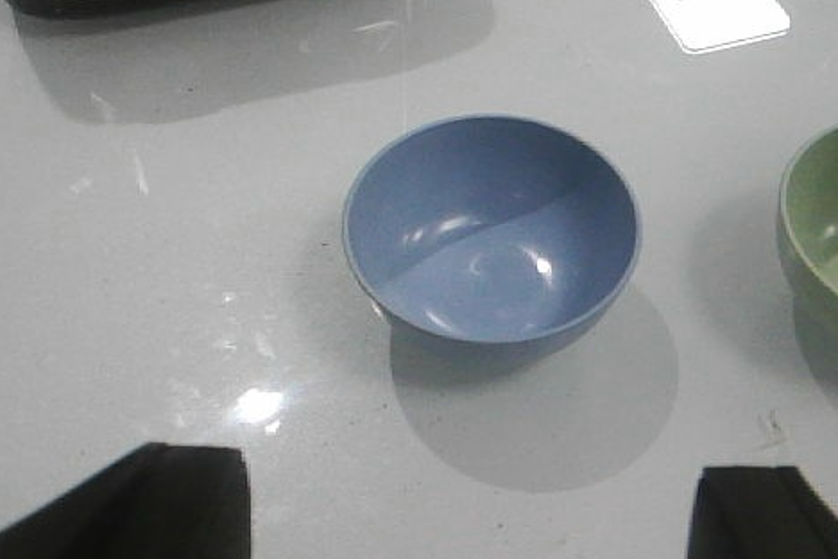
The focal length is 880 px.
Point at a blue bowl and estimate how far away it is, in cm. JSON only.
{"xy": [493, 228], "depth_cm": 45.7}
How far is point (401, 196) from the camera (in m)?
0.433
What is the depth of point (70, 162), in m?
0.493
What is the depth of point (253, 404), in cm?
40.5
